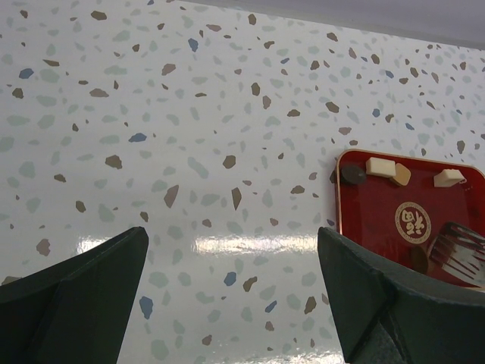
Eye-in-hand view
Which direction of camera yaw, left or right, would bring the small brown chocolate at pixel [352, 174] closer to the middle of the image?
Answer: right
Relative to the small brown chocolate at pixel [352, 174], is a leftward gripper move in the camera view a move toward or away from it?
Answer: away from
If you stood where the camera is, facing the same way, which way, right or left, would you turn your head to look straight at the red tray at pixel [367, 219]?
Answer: right
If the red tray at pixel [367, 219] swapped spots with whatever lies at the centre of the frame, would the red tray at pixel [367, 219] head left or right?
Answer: left
